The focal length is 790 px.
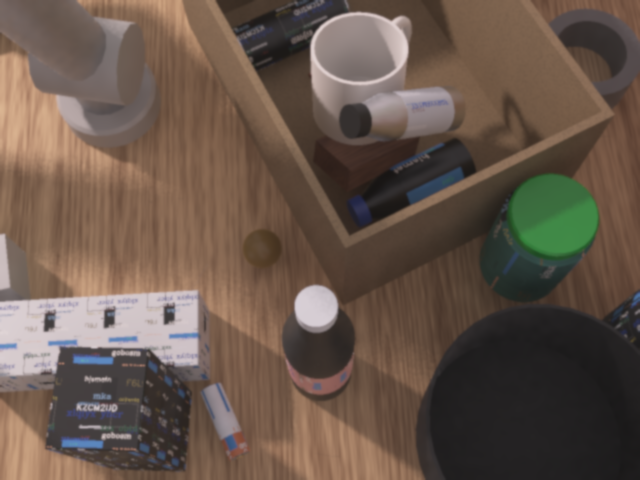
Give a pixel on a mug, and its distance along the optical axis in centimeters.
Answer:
[356,60], 79.1 centimeters

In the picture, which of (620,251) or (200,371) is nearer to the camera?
(200,371)

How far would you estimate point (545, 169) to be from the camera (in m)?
0.715

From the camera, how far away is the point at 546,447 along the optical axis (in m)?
0.736

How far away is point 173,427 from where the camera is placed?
0.679 meters

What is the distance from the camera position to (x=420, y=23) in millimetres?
904

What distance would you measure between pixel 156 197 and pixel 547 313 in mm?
416

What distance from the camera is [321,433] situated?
748mm

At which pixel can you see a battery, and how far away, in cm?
(225,421), 73.3 cm

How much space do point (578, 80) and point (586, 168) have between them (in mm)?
178

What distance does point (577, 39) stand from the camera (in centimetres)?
88.1

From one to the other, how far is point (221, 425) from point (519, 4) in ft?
1.554

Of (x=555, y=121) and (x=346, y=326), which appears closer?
(x=346, y=326)

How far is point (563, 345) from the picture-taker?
0.746 m

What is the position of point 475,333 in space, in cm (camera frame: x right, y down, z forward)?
(13.8, 8.3, 69.7)

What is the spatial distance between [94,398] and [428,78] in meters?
0.512

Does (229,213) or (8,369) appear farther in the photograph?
(229,213)

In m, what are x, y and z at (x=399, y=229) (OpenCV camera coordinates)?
(0.066, -0.009, 0.659)

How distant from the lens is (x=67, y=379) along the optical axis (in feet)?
1.891
